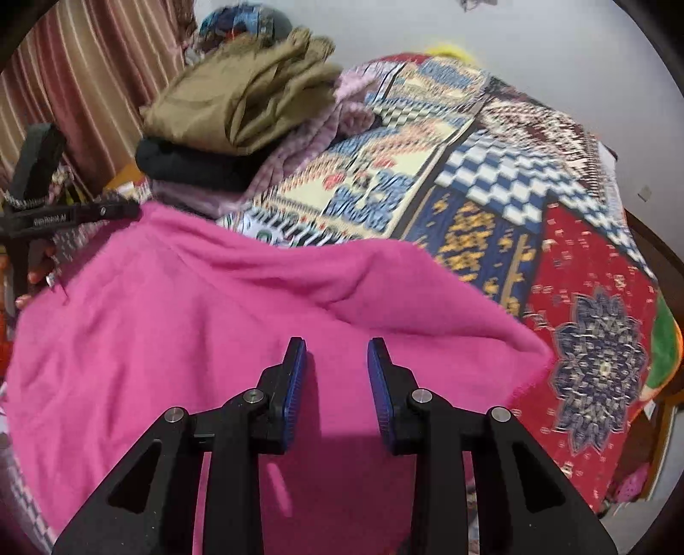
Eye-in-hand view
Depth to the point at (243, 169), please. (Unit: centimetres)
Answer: 22 cm or so.
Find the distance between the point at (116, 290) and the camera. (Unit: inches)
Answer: 6 in or so.
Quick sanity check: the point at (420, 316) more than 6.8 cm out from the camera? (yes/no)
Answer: yes
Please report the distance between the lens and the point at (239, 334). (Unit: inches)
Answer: It's 5 in away.
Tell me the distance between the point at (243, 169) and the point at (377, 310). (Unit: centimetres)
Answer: My estimate is 18 cm.
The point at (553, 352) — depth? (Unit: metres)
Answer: Somewhere near 0.12 m.
